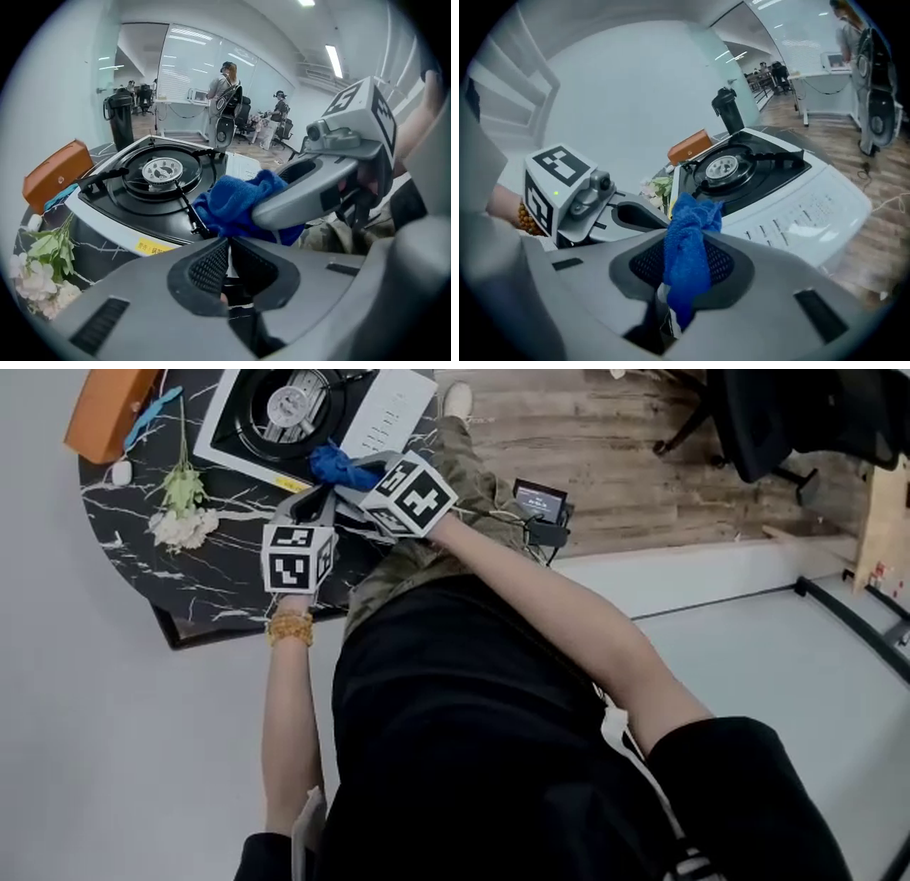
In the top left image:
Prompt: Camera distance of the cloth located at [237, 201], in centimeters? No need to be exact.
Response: I'd say 8 cm.

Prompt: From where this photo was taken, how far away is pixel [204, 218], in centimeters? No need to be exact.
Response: Its depth is about 10 cm.

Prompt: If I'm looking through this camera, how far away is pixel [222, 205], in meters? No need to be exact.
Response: The depth is 0.09 m.

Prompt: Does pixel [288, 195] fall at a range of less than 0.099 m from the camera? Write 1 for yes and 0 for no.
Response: 1

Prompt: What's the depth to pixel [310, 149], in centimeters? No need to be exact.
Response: I'd estimate 12 cm.

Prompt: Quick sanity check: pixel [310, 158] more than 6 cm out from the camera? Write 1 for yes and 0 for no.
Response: 1

